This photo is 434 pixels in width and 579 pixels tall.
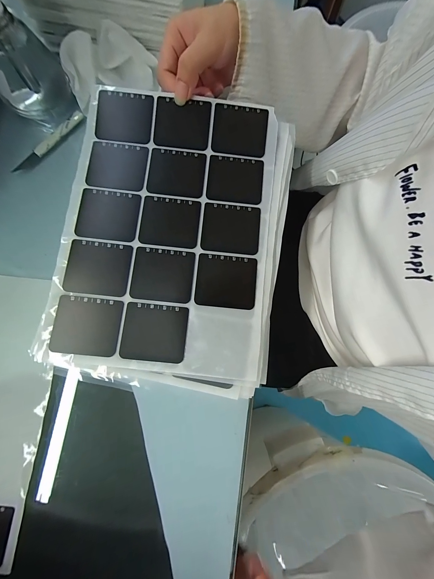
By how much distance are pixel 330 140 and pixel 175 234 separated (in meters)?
0.27

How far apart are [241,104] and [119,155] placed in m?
0.14

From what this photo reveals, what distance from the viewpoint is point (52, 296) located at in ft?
0.68

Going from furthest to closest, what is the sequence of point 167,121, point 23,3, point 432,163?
1. point 23,3
2. point 167,121
3. point 432,163

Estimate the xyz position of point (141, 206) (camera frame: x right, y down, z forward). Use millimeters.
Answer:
(-74, -81, 228)

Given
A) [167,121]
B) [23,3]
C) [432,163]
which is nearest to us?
[432,163]

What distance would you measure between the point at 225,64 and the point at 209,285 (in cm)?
22.3

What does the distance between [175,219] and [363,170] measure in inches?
7.49

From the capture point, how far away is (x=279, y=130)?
0.25m

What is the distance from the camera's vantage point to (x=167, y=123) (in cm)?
23.9

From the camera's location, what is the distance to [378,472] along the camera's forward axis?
0.40 m

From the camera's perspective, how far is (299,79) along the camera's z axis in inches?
10.34

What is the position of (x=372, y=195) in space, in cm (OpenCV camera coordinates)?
(14.9, -9.0, 22.8)

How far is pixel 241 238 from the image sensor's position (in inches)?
9.03

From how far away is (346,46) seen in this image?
0.27 metres

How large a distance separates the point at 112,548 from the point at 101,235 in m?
0.33

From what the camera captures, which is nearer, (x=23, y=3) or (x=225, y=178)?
(x=225, y=178)

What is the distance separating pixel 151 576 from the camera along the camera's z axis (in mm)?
229

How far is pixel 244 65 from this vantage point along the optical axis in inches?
9.21

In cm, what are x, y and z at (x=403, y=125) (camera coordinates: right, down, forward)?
(15.0, -13.1, 19.3)

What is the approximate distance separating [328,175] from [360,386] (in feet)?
0.76

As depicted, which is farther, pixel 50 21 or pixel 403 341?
pixel 50 21

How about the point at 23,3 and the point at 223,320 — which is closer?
the point at 223,320
